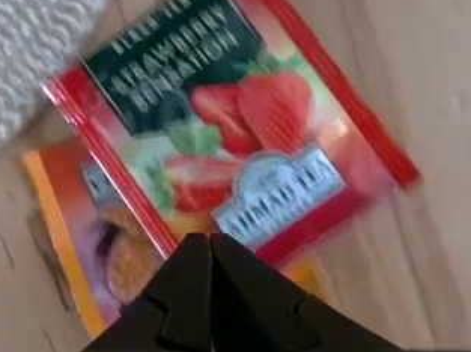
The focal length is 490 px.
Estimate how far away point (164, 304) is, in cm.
7.0
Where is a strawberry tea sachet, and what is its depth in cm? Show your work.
Position in the image: (241, 145)
Edge pixels: (148, 13), (311, 242)
Size in the image = √((311 - 148)² + (242 - 13)²) = 281 px
Real size ≈ 7.4 cm
Distance = focal length · real size / size in the image = 490 · 7.4 / 281 = 12.9 cm
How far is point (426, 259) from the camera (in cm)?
12.1
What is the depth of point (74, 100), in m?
0.137
